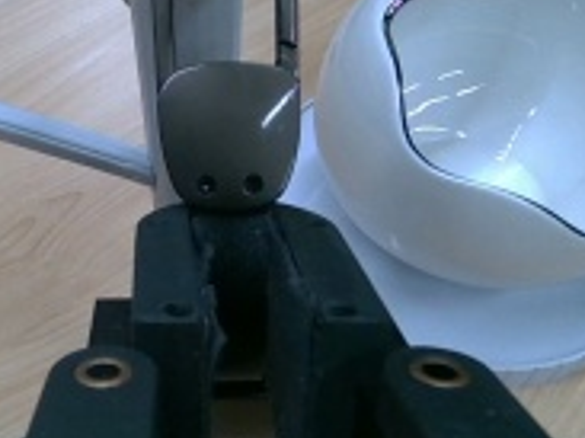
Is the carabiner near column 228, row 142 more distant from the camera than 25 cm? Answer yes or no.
no

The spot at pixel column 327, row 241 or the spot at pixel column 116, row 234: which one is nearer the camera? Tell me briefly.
The spot at pixel column 327, row 241 is closer.

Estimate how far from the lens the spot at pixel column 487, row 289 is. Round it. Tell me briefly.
Its depth is about 29 cm.

